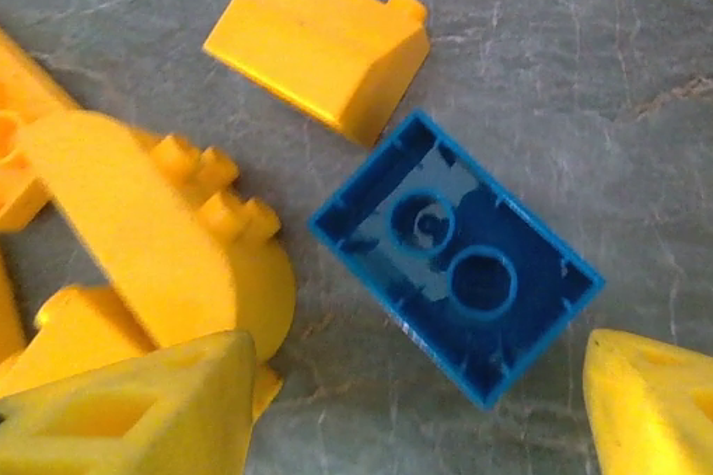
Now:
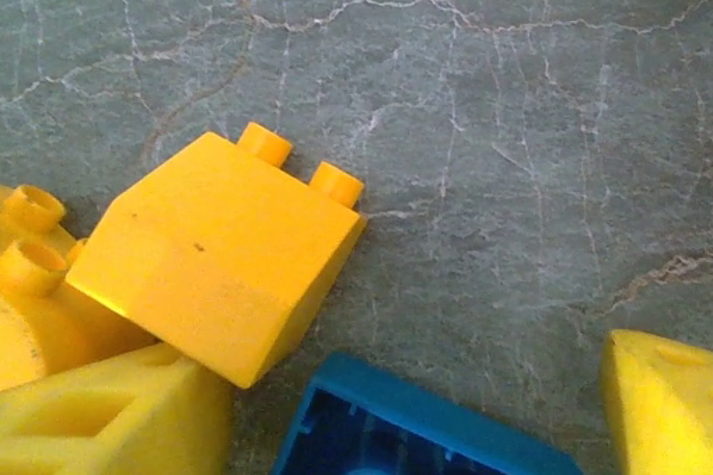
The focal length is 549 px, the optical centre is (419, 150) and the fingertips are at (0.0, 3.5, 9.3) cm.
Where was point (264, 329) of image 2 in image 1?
[350, 79]
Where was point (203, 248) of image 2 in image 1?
[305, 24]
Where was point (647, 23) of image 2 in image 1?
out of view
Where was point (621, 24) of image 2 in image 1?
out of view
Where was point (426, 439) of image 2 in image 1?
[480, 175]
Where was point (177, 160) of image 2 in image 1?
out of view
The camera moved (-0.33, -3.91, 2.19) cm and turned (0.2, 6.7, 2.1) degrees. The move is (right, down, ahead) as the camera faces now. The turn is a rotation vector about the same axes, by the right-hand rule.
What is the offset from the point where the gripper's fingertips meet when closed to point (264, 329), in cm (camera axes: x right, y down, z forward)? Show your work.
Same point in image 1: (350, 79)
Lens distortion: small
With the camera's turn undone = (350, 79) rotated by (-0.2, -6.7, -2.1) degrees = (281, 83)
Parallax in y = 83 - 329 = -246 px
Pixels from centre = 83 - 150 = -67 px
Depth = (focal length * move down - pixels from centre * move ahead) / parallax = (549 * (-3.91) - (-67) * 2.19) / (-246) = (-2146.59 - (-146.73)) / (-246) = -1999.86 / (-246) = 8.1 cm
Right of the camera = (x - centre x) * depth / focal length = (264 - 419) * 8.1 / 549 = -2.3 cm
Down from the camera = (y - centre y) * depth / focal length = (329 - 150) * 8.1 / 549 = 2.6 cm
Offset = (right, down, depth) - fingertips = (-2.3, 2.6, 8.1) - (0.0, 3.5, 9.3) = (-2.3, -0.9, -1.2) cm
Is that point where the fingertips would close? maybe
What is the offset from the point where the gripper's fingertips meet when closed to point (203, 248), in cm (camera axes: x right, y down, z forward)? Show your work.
Same point in image 1: (305, 24)
Lens distortion: small
With the camera's turn undone = (305, 24) rotated by (-0.2, -6.7, -2.1) degrees = (231, 28)
Parallax in y = 28 - 248 = -220 px
Pixels from centre = 28 - 150 = -122 px
Depth = (focal length * move down - pixels from centre * move ahead) / parallax = (549 * (-3.91) - (-122) * 2.19) / (-220) = (-2146.59 - (-267.18)) / (-220) = -1879.41 / (-220) = 8.5 cm
Right of the camera = (x - centre x) * depth / focal length = (203 - 419) * 8.5 / 549 = -3.3 cm
Down from the camera = (y - centre y) * depth / focal length = (248 - 150) * 8.5 / 549 = 1.5 cm
Offset = (right, down, depth) - fingertips = (-3.3, 1.5, 8.5) - (0.0, 3.5, 9.3) = (-3.3, -2.0, -0.8) cm
Is that point where the fingertips would close? no
